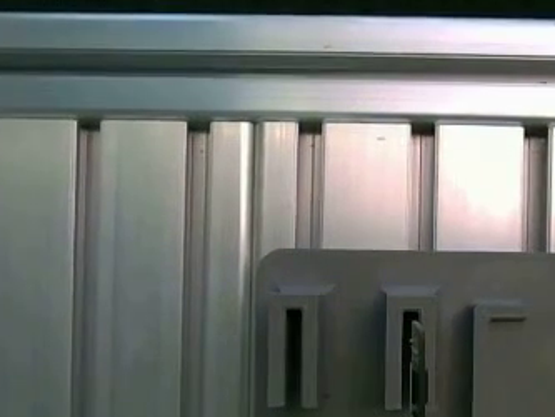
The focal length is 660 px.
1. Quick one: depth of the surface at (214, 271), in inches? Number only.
9.2
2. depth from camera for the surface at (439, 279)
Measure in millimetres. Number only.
215
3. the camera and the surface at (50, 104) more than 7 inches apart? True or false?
True
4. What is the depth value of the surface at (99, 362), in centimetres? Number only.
23.7
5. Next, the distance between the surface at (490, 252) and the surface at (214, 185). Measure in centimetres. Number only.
9.8
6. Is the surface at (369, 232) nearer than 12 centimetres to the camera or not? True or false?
False
